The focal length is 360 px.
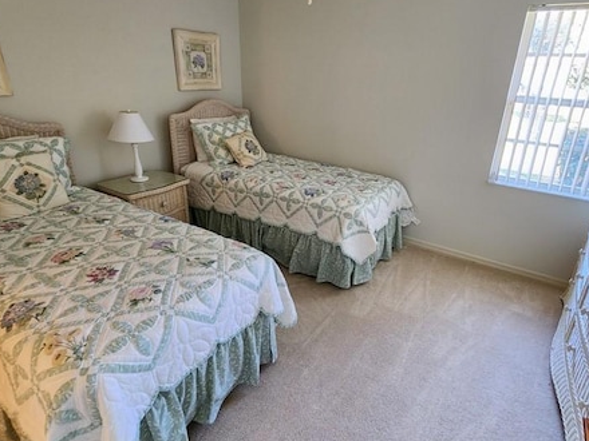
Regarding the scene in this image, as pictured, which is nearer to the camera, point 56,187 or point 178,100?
point 56,187

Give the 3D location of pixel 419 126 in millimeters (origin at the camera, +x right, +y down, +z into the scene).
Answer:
(1033, -773, 2865)

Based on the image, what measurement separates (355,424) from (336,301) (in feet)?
2.99

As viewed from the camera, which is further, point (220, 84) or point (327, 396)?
point (220, 84)

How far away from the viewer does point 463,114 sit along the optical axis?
2.64 m

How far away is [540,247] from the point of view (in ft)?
8.49

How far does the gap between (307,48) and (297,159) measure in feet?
3.29

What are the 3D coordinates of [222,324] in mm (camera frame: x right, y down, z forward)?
(-284, 422, 1509)

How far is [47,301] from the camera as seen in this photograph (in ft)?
4.59

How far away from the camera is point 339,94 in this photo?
320cm

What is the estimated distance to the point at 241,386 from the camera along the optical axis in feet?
5.96

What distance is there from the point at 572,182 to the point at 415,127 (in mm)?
1186

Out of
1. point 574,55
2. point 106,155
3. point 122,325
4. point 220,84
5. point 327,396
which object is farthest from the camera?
point 220,84

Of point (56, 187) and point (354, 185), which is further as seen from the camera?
point (354, 185)

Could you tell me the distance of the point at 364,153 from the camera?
323cm

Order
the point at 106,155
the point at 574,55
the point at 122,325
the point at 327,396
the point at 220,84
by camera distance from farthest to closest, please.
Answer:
the point at 220,84 → the point at 106,155 → the point at 574,55 → the point at 327,396 → the point at 122,325

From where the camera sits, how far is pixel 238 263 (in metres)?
1.68

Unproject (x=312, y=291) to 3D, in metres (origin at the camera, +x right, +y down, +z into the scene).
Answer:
(0.14, 0.50, 2.55)

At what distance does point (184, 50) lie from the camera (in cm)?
318

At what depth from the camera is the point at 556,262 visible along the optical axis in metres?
2.55

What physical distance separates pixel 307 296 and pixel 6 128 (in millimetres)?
2133

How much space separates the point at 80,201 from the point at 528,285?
315 cm

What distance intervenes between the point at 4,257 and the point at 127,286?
2.13 feet
